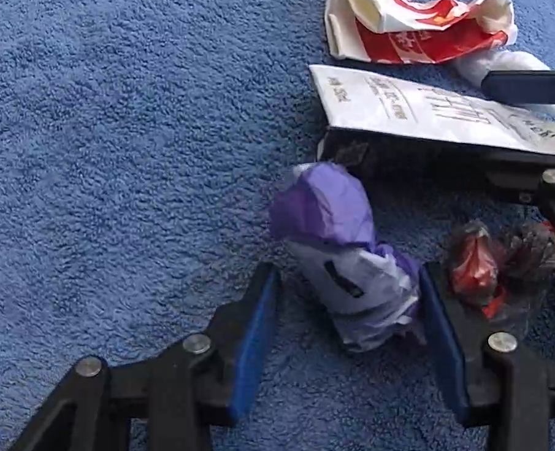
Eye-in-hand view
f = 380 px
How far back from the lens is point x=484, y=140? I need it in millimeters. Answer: 123 millimetres
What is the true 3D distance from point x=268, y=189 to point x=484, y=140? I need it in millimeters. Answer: 86 millimetres
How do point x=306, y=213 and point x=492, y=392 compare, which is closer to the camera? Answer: point x=492, y=392
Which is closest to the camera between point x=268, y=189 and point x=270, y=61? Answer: point x=268, y=189
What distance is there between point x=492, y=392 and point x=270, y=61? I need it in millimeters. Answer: 164 millimetres
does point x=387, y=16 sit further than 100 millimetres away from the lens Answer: yes
